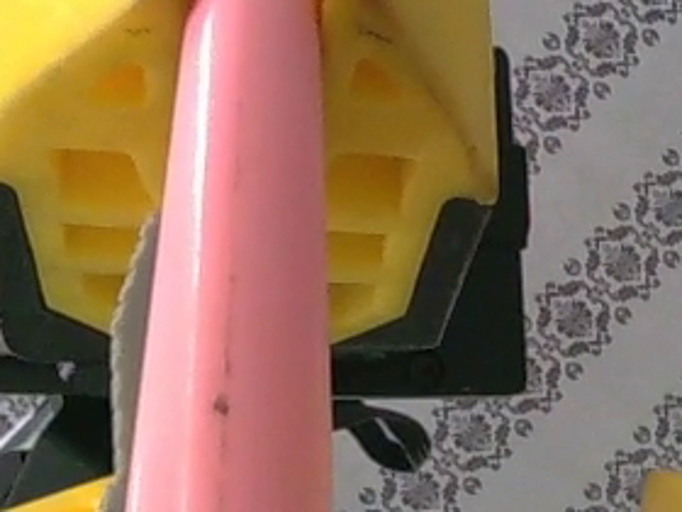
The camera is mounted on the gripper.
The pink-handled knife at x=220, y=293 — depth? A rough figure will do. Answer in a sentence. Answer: Along the camera's viewing axis, the pink-handled knife at x=220, y=293 is 7cm out.
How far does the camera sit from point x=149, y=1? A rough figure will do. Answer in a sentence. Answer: The depth of point x=149, y=1 is 8cm.
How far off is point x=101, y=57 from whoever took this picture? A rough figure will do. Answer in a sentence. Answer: The range from the camera to point x=101, y=57 is 9cm.
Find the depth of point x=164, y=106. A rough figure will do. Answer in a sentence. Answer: From where the picture was taken, point x=164, y=106 is about 9cm away.
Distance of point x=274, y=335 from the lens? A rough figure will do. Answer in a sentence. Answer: Point x=274, y=335 is at a depth of 7cm.
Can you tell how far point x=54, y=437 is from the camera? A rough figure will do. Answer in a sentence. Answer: The depth of point x=54, y=437 is 25cm.
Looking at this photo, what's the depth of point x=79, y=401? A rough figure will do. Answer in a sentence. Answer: The distance between the lens and point x=79, y=401 is 25cm.
